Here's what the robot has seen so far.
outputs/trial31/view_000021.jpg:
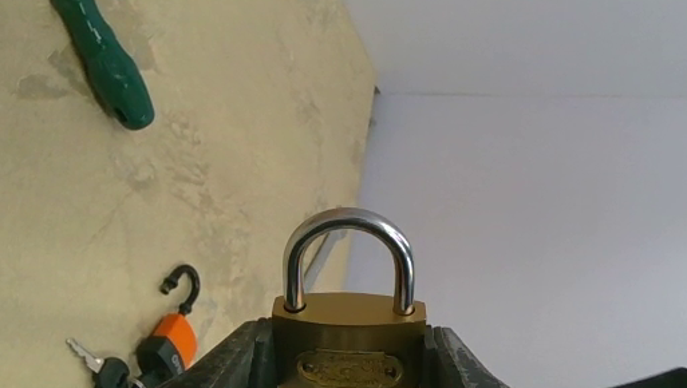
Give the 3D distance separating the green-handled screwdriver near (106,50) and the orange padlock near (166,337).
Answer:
19.6 centimetres
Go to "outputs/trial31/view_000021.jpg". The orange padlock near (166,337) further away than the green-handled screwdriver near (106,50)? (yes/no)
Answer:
yes
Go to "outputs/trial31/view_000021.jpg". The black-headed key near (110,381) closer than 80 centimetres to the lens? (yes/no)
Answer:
yes
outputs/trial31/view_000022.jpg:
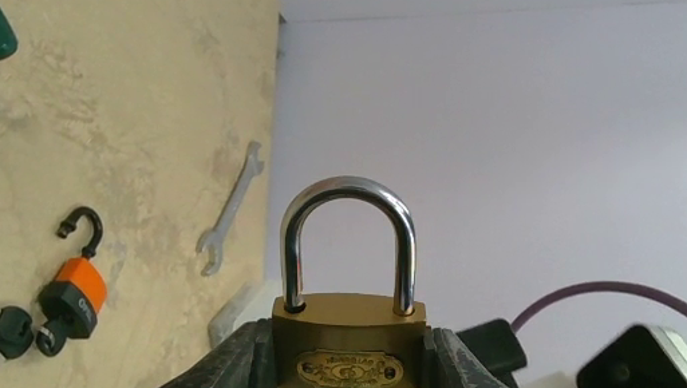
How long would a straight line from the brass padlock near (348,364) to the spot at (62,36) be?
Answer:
39.4 centimetres
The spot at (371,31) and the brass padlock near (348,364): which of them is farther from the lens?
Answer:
the spot at (371,31)
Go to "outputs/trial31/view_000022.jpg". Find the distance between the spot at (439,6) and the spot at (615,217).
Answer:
40.8 centimetres
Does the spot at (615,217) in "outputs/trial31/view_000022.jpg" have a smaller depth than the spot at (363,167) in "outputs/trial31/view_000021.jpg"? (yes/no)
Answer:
yes
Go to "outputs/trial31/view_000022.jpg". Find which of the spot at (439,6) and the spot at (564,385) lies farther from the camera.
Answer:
the spot at (439,6)
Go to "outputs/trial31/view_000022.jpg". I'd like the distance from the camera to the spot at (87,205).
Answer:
45.4 centimetres
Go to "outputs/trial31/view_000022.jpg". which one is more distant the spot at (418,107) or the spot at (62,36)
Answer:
the spot at (418,107)
